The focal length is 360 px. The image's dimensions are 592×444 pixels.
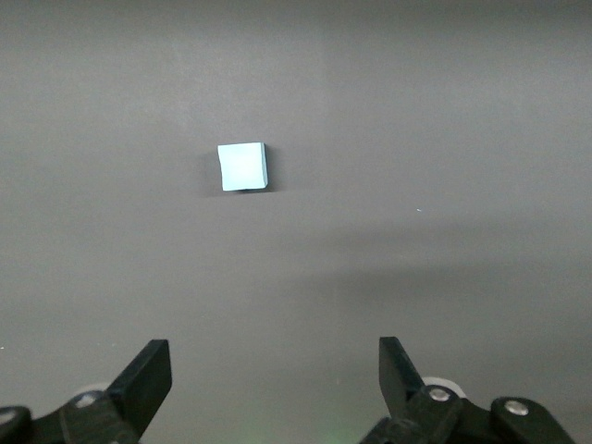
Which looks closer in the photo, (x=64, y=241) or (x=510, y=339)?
(x=64, y=241)

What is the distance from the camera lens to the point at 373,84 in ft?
1.689

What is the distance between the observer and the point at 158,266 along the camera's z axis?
56.8 centimetres

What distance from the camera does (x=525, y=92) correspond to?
520 mm

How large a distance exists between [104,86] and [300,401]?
59.0cm

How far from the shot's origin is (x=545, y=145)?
536 mm

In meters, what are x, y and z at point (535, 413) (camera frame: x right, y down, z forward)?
(0.062, 0.050, 0.094)

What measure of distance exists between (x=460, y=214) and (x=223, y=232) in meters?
0.369

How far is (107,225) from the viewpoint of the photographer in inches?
21.75

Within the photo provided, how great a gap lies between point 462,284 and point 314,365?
0.280 metres

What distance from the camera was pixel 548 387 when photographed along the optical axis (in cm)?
62.1

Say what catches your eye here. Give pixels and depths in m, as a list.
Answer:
- blue block (244, 167): 0.483 m

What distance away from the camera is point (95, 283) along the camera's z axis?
22.49 inches

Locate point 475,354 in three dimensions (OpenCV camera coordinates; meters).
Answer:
(0.302, 0.219, 0.607)

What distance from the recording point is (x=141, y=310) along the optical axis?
22.92 inches

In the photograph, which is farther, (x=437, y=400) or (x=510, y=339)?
(x=510, y=339)

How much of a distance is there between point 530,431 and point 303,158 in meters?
0.475
